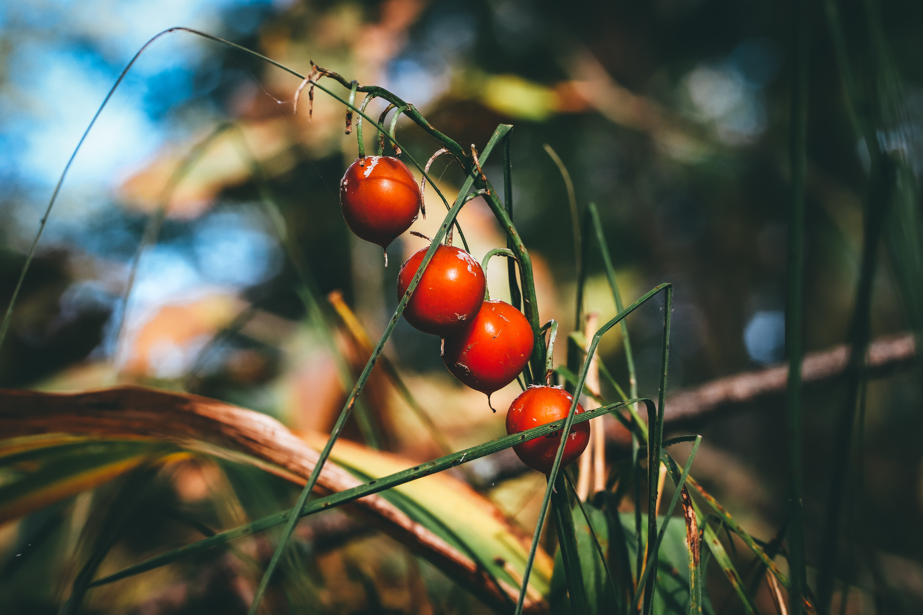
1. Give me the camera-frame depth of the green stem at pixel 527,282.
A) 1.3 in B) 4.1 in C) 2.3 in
C
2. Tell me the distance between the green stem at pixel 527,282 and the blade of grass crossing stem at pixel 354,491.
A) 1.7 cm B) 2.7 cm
B
